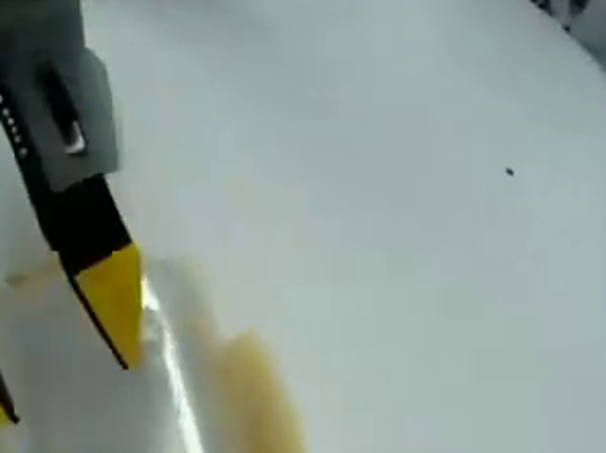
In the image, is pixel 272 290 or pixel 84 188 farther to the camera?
pixel 272 290

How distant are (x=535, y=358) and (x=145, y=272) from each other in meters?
0.291

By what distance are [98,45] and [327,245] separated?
312 millimetres

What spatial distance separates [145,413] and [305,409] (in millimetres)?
90

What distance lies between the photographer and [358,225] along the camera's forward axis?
0.314 metres

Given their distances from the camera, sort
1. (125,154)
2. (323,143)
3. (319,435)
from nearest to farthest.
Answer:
(319,435) → (125,154) → (323,143)

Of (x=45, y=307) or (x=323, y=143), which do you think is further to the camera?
(x=323, y=143)

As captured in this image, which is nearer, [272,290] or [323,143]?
[272,290]

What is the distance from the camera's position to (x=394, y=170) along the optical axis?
356 millimetres

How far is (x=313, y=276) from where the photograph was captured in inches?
11.07

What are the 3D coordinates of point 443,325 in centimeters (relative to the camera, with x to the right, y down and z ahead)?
(10.0, 6.5, 28.4)

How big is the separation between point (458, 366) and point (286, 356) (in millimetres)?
120

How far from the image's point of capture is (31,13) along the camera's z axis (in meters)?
0.079

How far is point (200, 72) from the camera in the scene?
38.0cm

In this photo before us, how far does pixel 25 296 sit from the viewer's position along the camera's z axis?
22.7 cm

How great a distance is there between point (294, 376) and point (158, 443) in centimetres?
8.7

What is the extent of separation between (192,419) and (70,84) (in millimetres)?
187

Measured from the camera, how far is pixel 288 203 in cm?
31.1

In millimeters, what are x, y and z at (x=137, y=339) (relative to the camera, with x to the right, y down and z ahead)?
(-54, 38, 133)

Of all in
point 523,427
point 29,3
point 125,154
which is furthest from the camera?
point 125,154

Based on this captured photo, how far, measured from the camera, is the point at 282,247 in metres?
0.288

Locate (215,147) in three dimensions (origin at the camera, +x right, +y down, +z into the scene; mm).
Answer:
(-66, -61, 327)

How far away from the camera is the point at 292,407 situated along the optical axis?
23.1 centimetres
